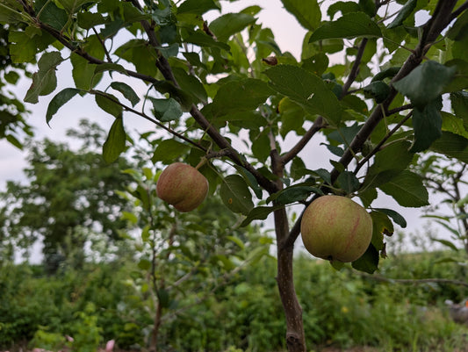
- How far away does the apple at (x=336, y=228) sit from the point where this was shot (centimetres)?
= 47.3
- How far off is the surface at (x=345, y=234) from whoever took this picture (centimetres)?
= 47.7
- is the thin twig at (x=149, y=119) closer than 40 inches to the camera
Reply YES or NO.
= YES
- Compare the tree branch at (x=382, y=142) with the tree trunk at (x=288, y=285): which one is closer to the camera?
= tree branch
